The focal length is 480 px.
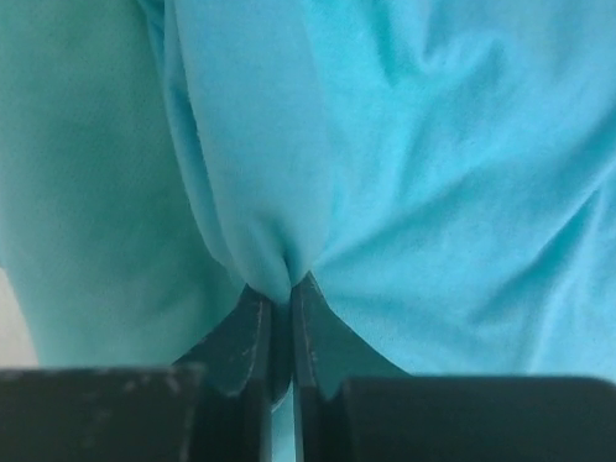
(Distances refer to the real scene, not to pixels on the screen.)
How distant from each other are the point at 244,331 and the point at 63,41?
0.091m

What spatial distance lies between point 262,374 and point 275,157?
0.223 feet

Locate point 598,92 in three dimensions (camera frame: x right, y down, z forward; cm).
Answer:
(9.9, -4.8, 16.7)

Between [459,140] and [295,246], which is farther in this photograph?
[459,140]

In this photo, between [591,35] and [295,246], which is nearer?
[295,246]

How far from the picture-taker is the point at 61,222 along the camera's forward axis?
0.132m

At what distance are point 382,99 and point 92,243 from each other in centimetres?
9.8

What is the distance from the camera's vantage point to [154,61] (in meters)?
0.129

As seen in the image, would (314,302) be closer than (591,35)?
Yes

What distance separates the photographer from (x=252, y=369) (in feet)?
0.247

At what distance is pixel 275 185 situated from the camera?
128mm

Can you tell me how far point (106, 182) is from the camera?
0.438 ft

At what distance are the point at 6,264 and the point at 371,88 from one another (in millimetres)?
120

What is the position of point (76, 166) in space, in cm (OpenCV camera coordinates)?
(-6.4, -1.8, 13.0)

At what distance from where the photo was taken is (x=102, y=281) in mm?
139

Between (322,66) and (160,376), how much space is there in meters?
0.125

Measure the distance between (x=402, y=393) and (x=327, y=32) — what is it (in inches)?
5.03

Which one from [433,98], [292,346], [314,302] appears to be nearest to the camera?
[292,346]

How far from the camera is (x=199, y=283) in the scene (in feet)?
0.482

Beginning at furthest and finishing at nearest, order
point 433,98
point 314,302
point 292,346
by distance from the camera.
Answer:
point 433,98 > point 314,302 > point 292,346

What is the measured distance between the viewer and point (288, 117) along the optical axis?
0.131 meters

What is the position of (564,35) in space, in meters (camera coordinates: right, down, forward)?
(0.084, -0.064, 0.159)

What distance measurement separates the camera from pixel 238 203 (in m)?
0.123
